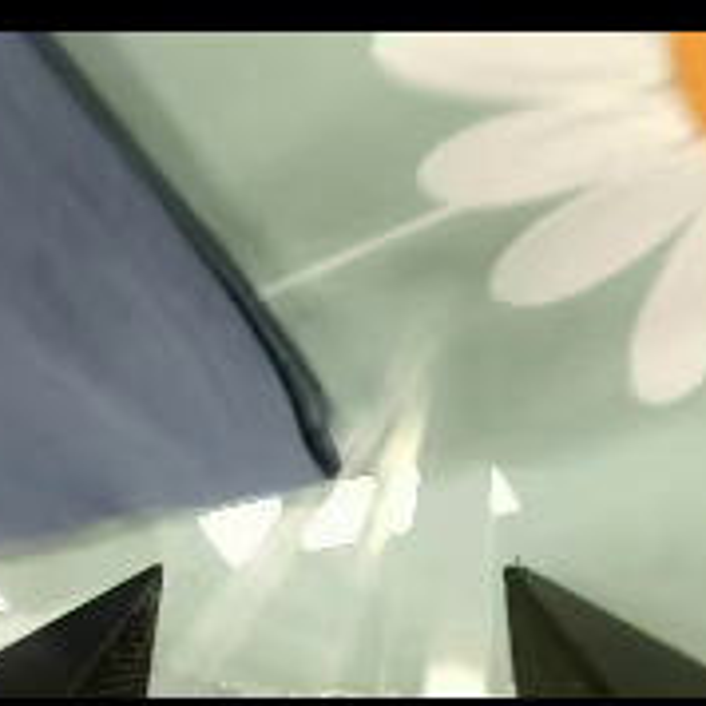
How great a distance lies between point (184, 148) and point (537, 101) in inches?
2.84

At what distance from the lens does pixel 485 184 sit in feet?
0.556

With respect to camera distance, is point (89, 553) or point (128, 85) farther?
point (89, 553)

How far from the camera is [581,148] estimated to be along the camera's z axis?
0.523 feet

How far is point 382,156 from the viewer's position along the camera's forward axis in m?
0.173

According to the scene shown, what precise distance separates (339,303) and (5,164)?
83 millimetres

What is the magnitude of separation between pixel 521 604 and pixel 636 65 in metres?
0.102

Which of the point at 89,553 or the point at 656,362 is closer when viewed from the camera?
the point at 656,362

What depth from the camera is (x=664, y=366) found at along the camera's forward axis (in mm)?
180

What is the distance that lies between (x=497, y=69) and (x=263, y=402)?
0.328 feet

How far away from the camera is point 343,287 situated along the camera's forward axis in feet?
0.637

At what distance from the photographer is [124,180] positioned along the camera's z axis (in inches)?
7.81

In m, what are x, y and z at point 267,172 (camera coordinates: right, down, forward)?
(-0.017, -0.036, 0.184)

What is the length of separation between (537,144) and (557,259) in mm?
23

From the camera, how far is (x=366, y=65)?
164 mm

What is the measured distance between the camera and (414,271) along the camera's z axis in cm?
18.6

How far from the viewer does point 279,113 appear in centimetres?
17.5

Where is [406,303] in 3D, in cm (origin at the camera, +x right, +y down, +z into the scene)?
(1.1, -1.0, 19.1)

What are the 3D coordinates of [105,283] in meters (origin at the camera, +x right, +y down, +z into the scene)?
(-0.059, -0.017, 0.218)

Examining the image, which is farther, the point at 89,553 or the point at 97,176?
the point at 89,553
